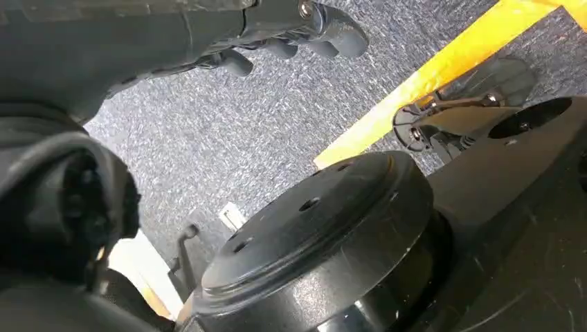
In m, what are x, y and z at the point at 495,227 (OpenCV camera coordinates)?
(0.064, 0.020, 0.095)

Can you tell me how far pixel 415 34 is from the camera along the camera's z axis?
41.9 cm

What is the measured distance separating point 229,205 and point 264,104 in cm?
23.7

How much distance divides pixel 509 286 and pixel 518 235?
1.7cm

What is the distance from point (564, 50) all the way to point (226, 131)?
528 millimetres

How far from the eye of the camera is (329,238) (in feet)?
0.26

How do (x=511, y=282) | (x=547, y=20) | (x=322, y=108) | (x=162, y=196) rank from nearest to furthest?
(x=511, y=282) → (x=547, y=20) → (x=322, y=108) → (x=162, y=196)

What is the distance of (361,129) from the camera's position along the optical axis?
493 millimetres

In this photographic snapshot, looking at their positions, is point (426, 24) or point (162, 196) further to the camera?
point (162, 196)

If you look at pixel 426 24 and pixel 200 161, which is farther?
pixel 200 161

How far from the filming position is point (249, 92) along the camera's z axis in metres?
0.56

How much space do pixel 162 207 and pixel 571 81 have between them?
2.554ft

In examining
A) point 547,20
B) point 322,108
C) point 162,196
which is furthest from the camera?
point 162,196

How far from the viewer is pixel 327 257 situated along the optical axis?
78mm

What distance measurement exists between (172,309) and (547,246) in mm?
863

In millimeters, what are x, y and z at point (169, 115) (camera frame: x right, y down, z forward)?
(-280, -113, 638)

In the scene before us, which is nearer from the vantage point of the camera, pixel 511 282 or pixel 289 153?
pixel 511 282

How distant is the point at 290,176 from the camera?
0.57 m

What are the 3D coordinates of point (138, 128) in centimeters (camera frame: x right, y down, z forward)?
(-37.0, -8.8, 67.9)

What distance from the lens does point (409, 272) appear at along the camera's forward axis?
0.268ft

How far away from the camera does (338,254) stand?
7.8 cm

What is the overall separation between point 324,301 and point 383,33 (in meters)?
0.45

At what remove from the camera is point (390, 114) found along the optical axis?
46.5 cm
